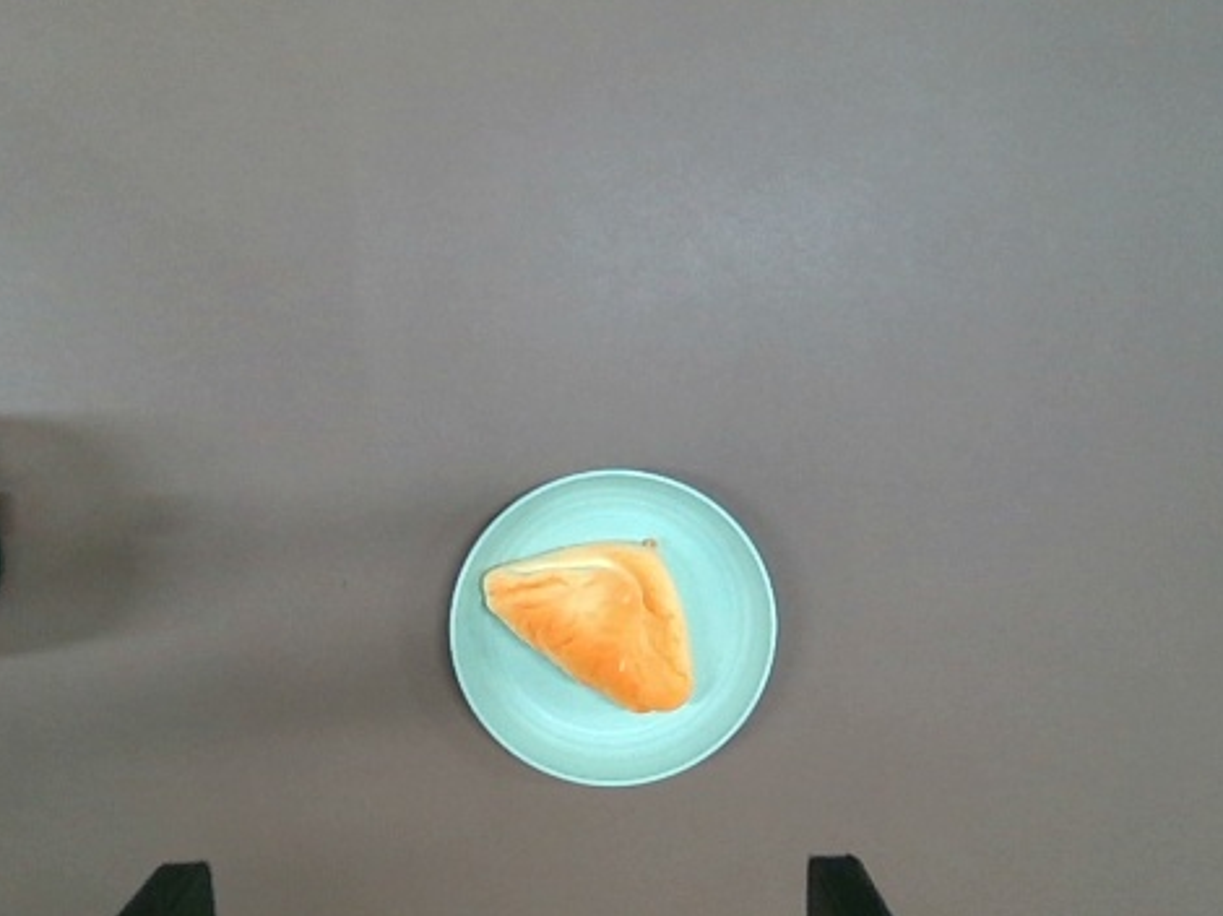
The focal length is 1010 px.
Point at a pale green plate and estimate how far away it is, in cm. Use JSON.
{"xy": [568, 732], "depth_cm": 63.4}
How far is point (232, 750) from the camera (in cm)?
64.3
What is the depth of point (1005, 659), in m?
0.645
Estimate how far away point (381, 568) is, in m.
0.628
